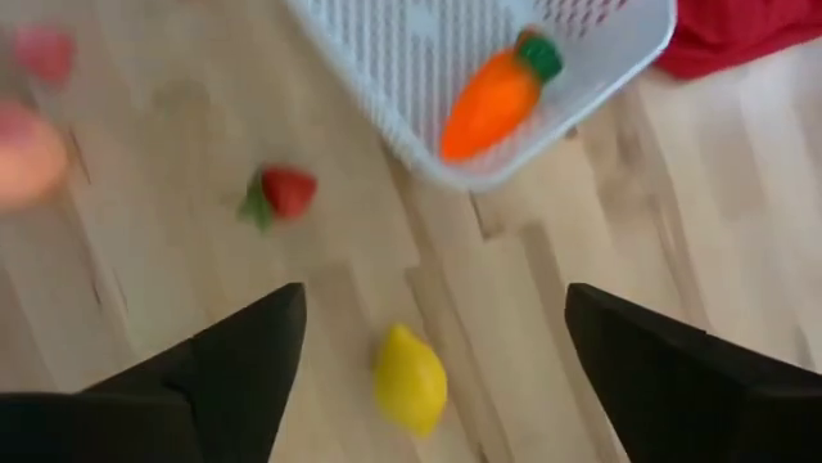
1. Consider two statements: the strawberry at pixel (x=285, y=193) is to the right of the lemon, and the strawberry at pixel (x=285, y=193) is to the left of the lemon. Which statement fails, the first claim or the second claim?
the first claim
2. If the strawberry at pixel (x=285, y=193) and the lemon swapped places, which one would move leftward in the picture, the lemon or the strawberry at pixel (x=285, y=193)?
the lemon
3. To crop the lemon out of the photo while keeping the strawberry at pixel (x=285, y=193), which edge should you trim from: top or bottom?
bottom
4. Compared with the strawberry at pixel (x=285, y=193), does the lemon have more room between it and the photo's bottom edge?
no
